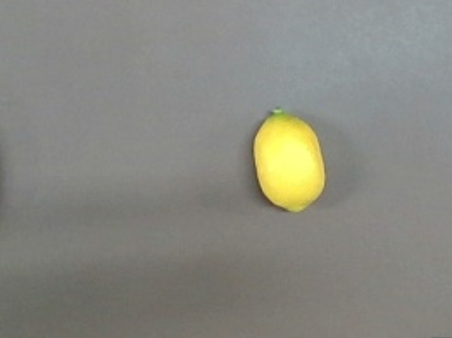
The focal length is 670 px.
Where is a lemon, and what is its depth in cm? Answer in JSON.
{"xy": [285, 145], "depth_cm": 56.2}
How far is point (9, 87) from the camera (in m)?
0.634
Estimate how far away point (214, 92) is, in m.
0.630
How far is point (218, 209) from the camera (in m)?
0.631
